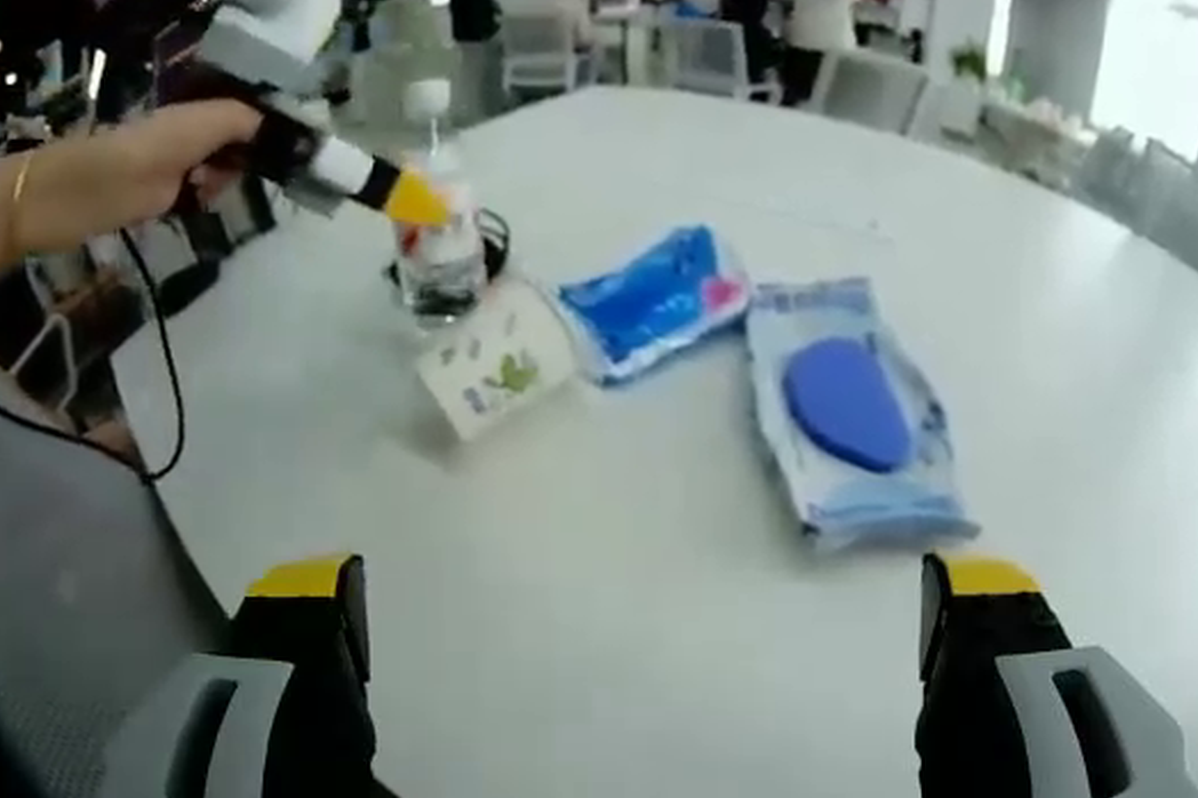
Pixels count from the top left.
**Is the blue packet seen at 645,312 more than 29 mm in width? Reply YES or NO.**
YES.

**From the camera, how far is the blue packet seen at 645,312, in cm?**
Looks like 33.1 cm.

